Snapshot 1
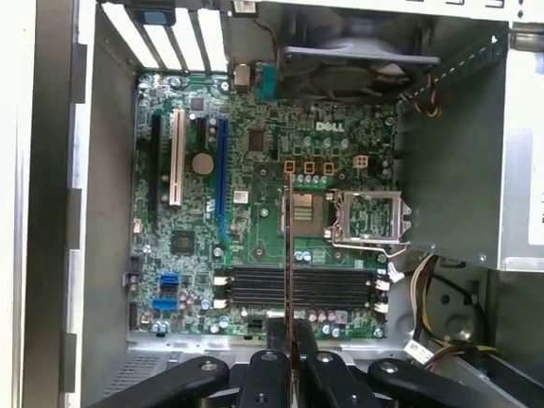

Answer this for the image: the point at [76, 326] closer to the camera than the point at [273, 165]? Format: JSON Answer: {"result": true}
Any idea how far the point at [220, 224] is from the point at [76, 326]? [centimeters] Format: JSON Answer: {"result_cm": 17.0}
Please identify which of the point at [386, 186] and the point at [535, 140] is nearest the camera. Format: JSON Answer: {"result": "point at [535, 140]"}
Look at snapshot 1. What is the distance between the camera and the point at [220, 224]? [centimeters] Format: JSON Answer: {"result_cm": 34.7}
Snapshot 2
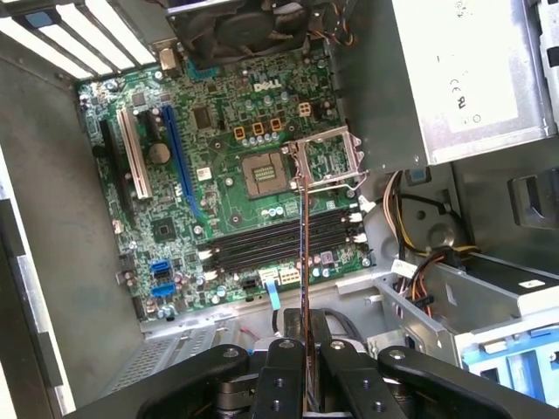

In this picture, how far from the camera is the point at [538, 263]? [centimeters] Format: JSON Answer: {"result_cm": 25.5}
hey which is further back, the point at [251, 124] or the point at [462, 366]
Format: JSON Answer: {"result": "point at [251, 124]"}
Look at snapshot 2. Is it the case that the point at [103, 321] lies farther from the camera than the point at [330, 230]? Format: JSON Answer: {"result": false}
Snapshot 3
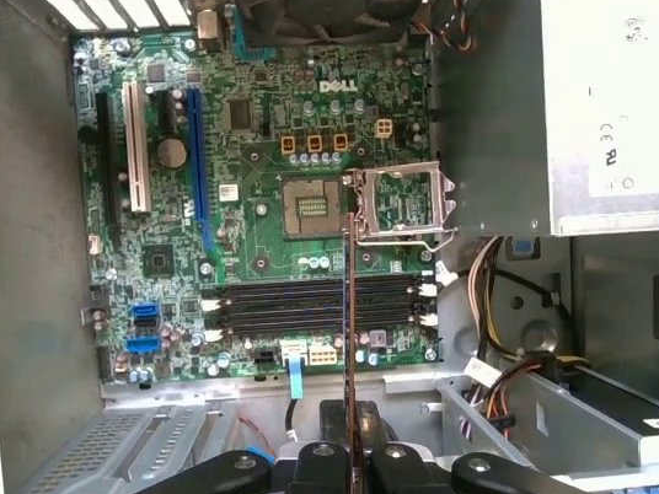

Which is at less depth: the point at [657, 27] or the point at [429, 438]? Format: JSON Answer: {"result": "point at [657, 27]"}
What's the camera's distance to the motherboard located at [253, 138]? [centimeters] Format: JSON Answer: {"result_cm": 33.9}
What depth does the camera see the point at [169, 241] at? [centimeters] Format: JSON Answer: {"result_cm": 33.7}
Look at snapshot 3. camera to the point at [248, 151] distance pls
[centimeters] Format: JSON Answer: {"result_cm": 33.9}
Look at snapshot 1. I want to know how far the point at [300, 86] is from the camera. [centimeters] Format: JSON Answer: {"result_cm": 27.3}
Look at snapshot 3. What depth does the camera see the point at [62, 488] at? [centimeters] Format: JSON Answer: {"result_cm": 23.0}
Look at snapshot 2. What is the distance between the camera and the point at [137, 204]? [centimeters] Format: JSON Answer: {"result_cm": 33.8}
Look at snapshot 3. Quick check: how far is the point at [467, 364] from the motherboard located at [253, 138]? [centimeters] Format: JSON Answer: {"result_cm": 21.5}
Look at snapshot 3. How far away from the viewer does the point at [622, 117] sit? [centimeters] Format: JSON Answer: {"result_cm": 21.2}
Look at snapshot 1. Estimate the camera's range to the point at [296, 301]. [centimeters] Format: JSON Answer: {"result_cm": 34.7}
